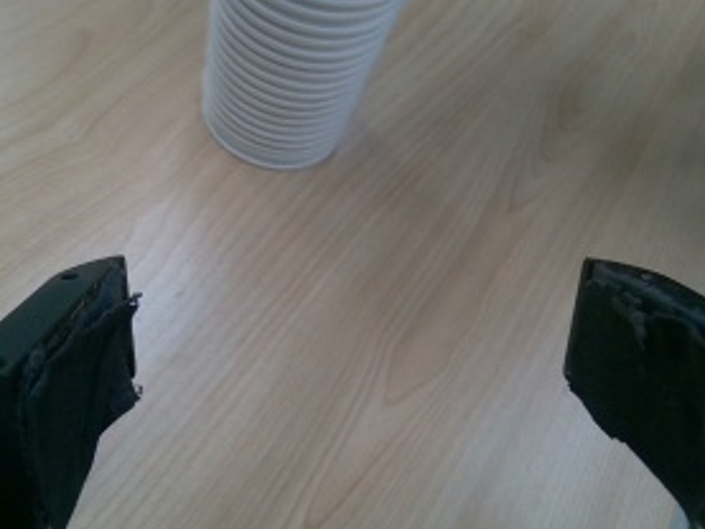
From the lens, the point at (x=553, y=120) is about 339 millimetres away.
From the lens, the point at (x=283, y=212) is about 255 millimetres away.
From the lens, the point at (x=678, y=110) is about 380 millimetres away.
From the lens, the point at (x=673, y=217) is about 332 millimetres away.
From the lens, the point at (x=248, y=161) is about 260 millimetres away.
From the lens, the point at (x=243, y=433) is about 205 millimetres away.
